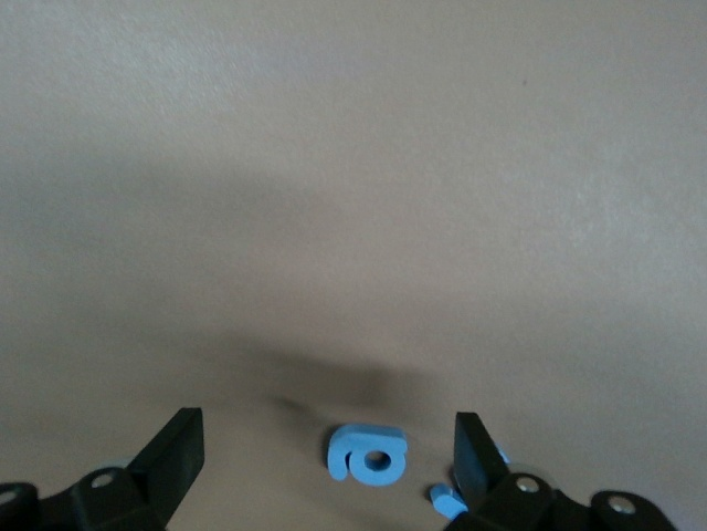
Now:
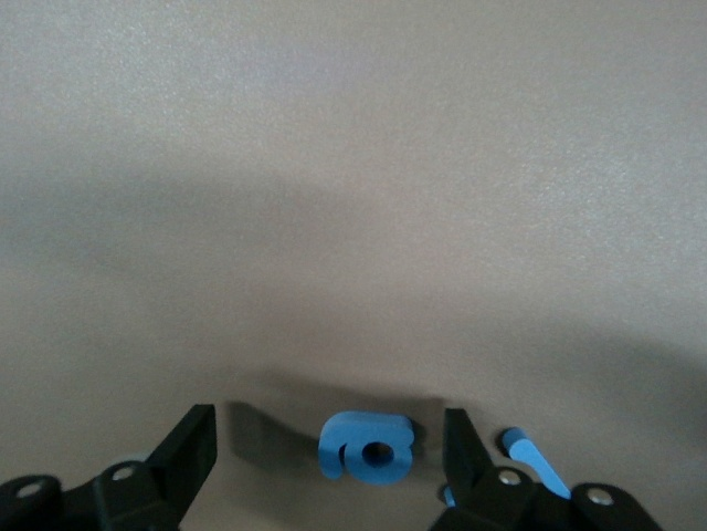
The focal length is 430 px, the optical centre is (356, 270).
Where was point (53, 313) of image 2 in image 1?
[104, 341]
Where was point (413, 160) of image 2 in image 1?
[411, 223]
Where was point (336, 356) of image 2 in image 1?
[344, 380]
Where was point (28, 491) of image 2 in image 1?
on the gripper
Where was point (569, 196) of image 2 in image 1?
[535, 254]
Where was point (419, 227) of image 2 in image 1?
[414, 276]
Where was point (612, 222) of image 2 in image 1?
[569, 276]
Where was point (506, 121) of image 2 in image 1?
[486, 193]
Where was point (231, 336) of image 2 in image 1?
[256, 363]
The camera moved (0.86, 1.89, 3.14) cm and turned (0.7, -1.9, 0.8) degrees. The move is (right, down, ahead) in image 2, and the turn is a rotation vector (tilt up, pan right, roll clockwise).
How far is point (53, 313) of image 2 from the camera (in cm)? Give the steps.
Match in image 1: (104, 341)
Lens distortion: small
Corrected for the turn = (104, 341) rotated by (-0.7, 1.9, -0.8) degrees = (123, 348)
Shift in x = 123 - 53 = 70 px
Pixels from centre = 123 - 356 = -233 px
Depth = (focal length × move right - pixels from centre × move ahead) / shift = (430 × 0.86 - (-233) × 3.14) / 70 = (369.8 - (-731.62)) / 70 = 1101.42 / 70 = 15.7 cm
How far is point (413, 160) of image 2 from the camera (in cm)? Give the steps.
Match in image 1: (411, 223)
Lens distortion: small
Corrected for the turn = (411, 223) rotated by (-0.7, 1.9, -0.8) degrees = (425, 227)
Shift in y = 227 - 160 = 67 px
Pixels from centre = 227 - 270 = -43 px
Depth = (focal length × move down - pixels from centre × move ahead) / shift = (430 × 1.89 - (-43) × 3.14) / 67 = (812.7 - (-135.02)) / 67 = 947.72 / 67 = 14.1 cm
